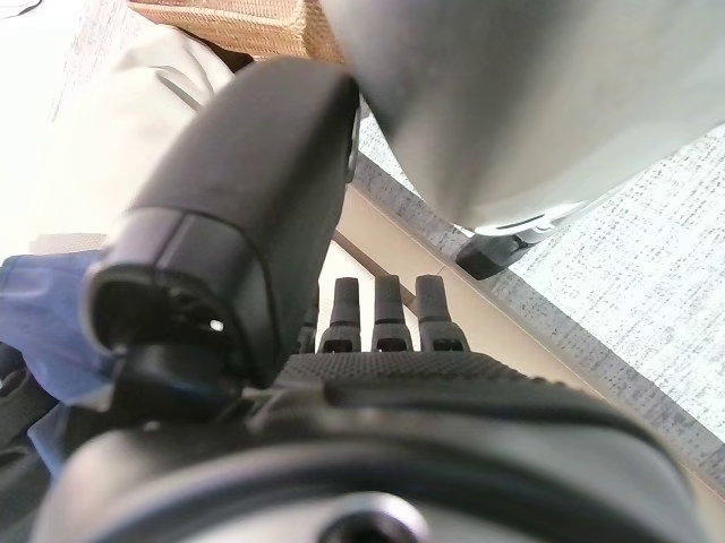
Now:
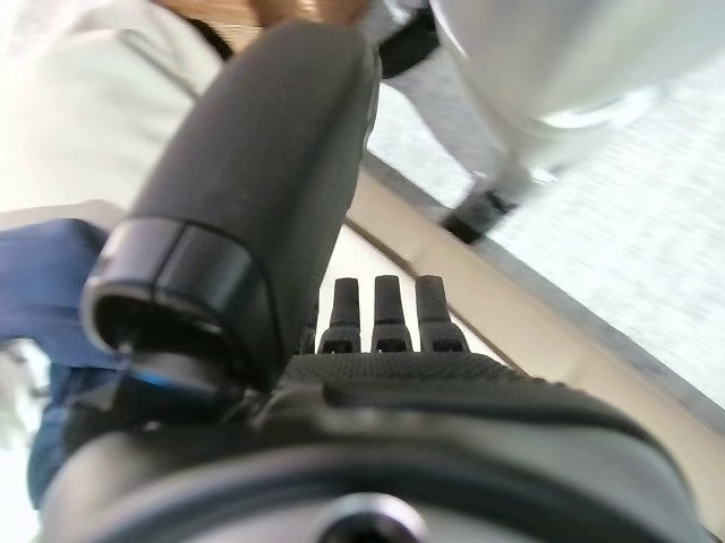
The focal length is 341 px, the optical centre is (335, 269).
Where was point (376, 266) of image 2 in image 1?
hidden
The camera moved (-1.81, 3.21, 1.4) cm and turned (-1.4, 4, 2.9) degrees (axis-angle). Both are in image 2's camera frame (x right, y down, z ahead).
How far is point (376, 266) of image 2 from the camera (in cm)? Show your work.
Match in image 1: hidden, so can't triangulate
Depth ≈ 38.9 cm
